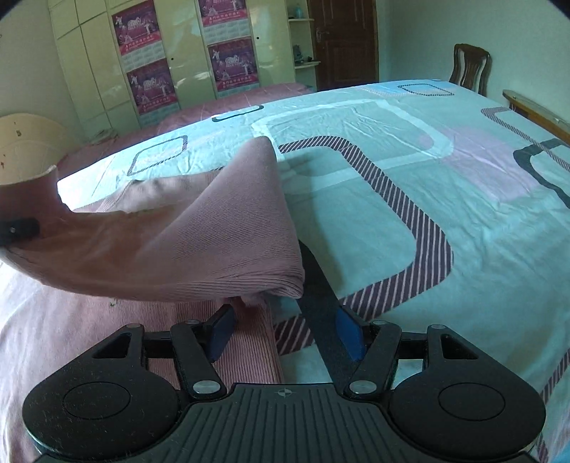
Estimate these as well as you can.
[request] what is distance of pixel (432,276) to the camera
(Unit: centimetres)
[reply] 16.5 centimeters
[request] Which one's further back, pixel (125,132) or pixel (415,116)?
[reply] pixel (125,132)
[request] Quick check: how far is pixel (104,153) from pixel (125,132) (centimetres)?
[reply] 77.8 centimeters
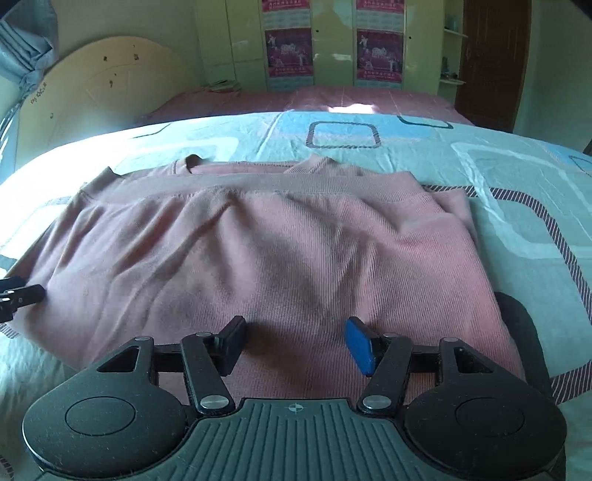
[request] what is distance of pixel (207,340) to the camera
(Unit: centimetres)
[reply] 9.8 centimeters
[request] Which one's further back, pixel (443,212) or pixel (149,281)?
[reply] pixel (443,212)
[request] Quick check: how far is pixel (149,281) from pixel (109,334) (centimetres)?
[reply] 5.3 centimeters
